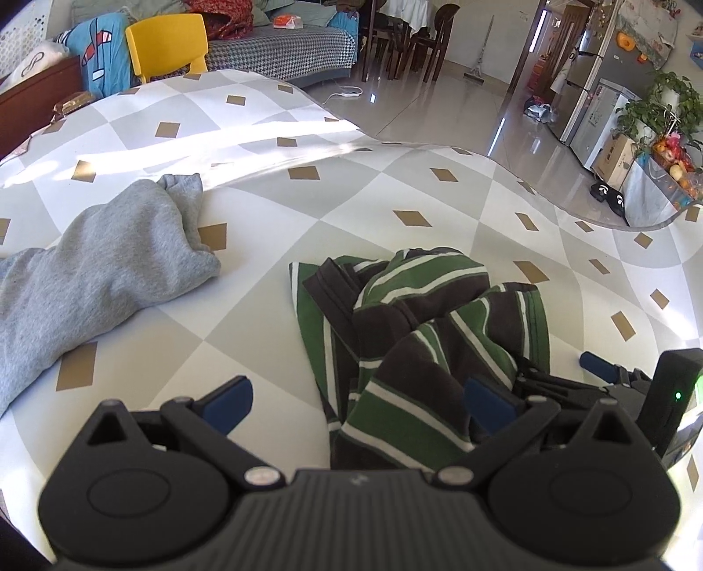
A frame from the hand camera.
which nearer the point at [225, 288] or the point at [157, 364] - The point at [157, 364].
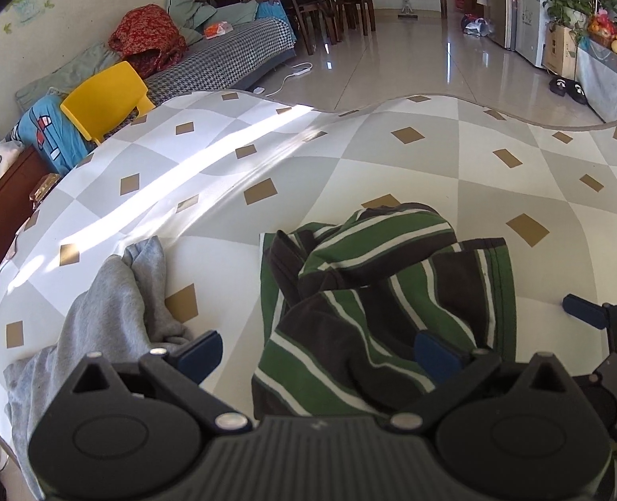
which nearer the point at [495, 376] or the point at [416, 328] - The point at [495, 376].
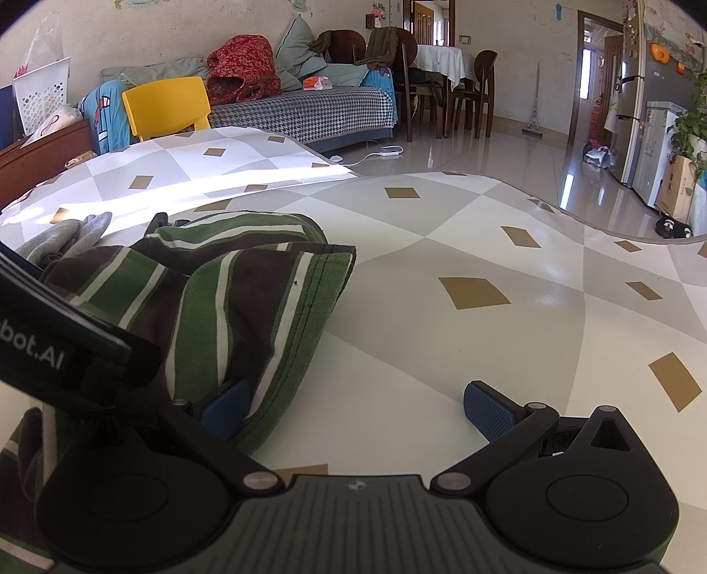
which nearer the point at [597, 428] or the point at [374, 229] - The point at [597, 428].
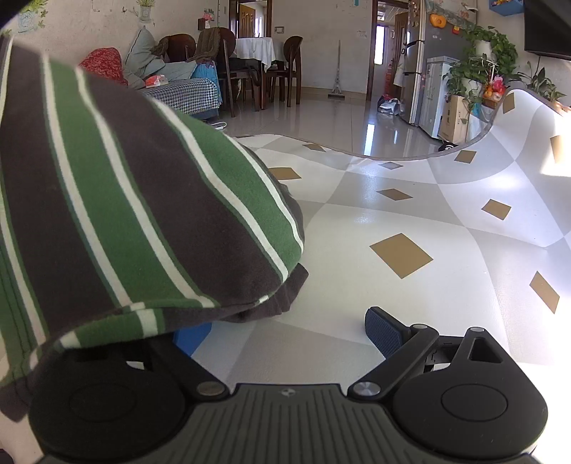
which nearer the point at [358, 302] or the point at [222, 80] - The point at [358, 302].
